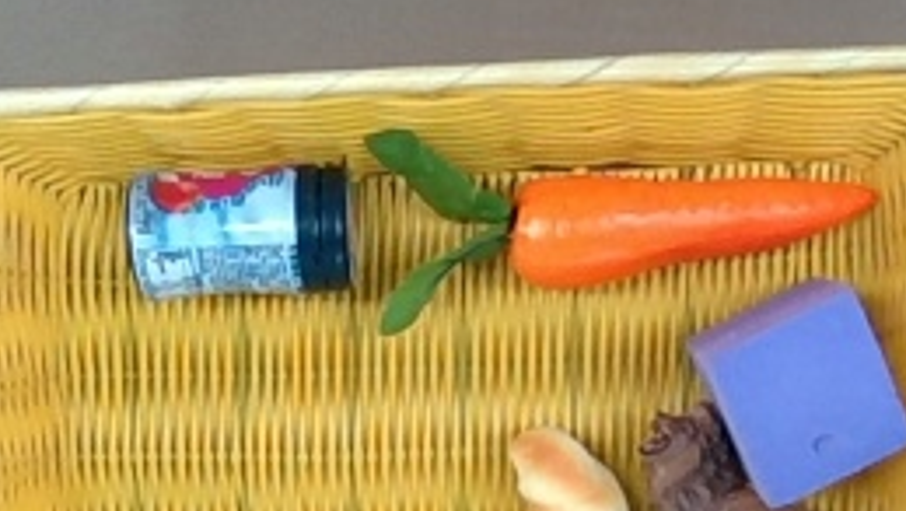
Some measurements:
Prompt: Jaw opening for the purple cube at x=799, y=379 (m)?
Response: 0.061 meters

